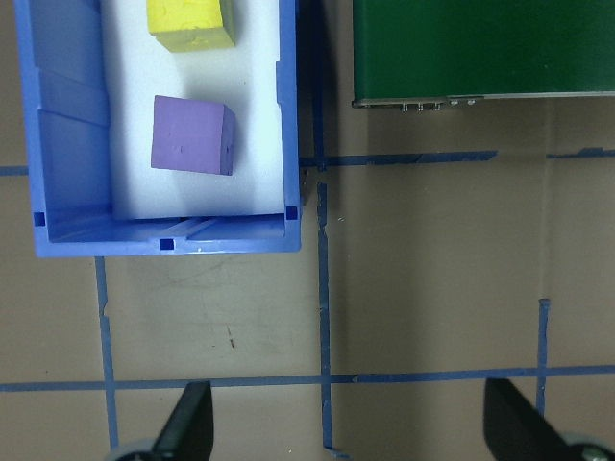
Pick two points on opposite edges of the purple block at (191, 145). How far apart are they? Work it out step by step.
True size ≈ 5.8 cm
Endpoints: (190, 171), (195, 101)
Size in the image = √((195 - 190)² + (171 - 101)²) = 70 px
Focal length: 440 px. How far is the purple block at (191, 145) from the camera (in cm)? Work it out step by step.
Depth = focal length × true size / size in the image = 440 × 5.8 / 70 = 36.5 cm
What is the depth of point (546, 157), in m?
0.46
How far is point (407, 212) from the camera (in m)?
0.46
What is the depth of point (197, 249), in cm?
34.0
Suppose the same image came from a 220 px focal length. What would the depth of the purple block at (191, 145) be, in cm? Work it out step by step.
Depth = focal length × true size / size in the image = 220 × 5.8 / 70 = 18.2 cm
